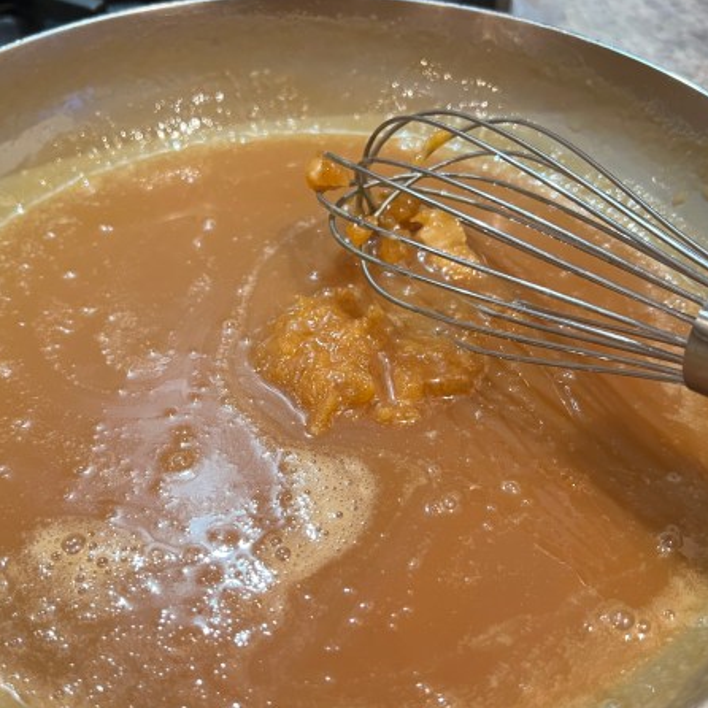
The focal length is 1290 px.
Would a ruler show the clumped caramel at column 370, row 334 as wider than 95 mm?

No

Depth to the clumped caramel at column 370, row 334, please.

308 mm

